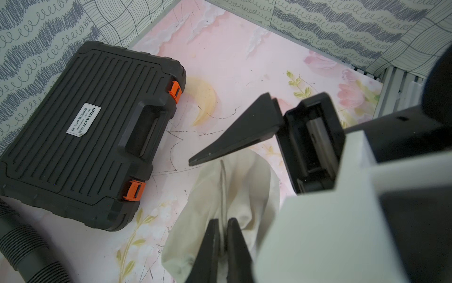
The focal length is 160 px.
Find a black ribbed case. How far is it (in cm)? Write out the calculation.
Position in the image: (86, 134)
Edge pixels: (56, 214), (121, 47)
Apparent size = sqrt((121 - 56)^2 + (214 - 47)^2) = 179 px
Real size: about 36.2 cm
Depth = focal length * real size / apparent size = 160 * 36.2 / 179 = 32.4 cm
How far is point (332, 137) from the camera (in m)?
0.09
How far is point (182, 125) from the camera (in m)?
0.42
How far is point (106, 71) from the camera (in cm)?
37.8
